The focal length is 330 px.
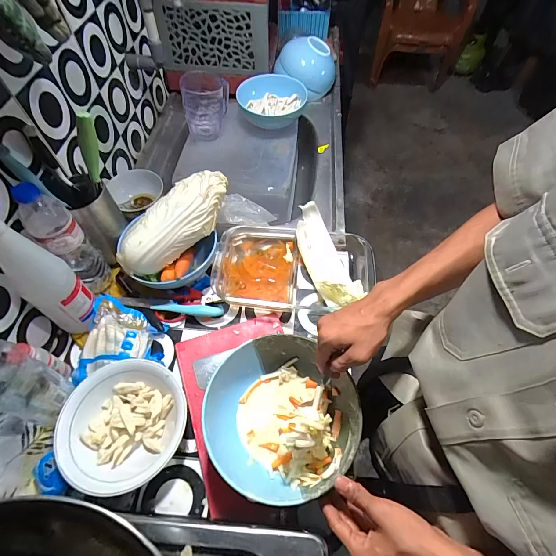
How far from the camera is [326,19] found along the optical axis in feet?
3.827

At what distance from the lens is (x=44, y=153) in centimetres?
48.0

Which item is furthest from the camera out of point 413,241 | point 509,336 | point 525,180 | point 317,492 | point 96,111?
point 413,241

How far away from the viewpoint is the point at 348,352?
0.380 metres

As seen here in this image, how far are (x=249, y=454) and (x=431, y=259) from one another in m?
0.353

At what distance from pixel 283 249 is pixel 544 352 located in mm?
440

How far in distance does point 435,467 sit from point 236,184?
590 millimetres

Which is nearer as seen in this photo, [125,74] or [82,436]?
[82,436]

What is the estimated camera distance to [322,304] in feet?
1.974

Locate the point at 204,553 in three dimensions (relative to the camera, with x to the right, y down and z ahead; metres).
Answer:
(-0.074, 0.279, 0.329)

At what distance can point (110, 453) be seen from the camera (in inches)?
17.63

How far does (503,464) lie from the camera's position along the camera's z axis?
0.277m

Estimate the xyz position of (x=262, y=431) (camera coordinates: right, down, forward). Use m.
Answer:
(-0.022, 0.221, 0.469)

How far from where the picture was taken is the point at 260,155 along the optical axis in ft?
2.517

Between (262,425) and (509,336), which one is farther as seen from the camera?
(262,425)

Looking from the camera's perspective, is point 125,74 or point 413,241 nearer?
point 125,74

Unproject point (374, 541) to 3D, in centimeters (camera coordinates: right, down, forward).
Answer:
(9.7, 26.5, 32.7)

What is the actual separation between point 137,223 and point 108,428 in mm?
316

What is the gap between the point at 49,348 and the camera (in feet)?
1.797

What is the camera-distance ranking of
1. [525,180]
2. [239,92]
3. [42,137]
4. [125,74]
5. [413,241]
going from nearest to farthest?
1. [525,180]
2. [42,137]
3. [125,74]
4. [239,92]
5. [413,241]

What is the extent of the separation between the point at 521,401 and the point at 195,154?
718 millimetres

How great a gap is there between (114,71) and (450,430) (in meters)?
0.801

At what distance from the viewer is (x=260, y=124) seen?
76.7cm
